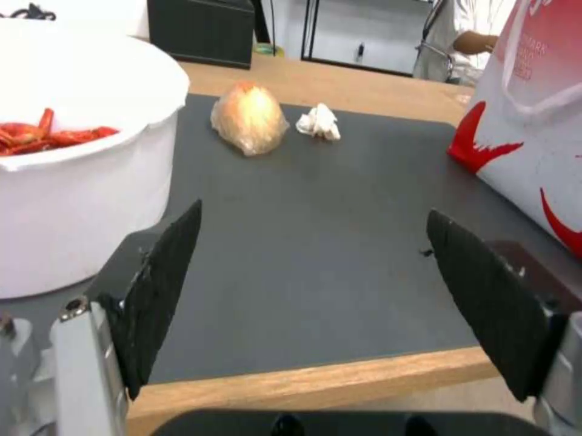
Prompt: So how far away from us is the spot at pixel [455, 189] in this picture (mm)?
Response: 418 mm

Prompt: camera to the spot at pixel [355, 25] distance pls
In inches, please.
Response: 123.9 in

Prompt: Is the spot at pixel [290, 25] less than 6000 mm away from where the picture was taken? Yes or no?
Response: yes

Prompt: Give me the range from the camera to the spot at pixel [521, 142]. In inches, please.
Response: 14.5 in

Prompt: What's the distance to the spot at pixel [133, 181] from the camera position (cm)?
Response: 20.5 cm

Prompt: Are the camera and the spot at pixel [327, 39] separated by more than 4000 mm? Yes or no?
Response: no

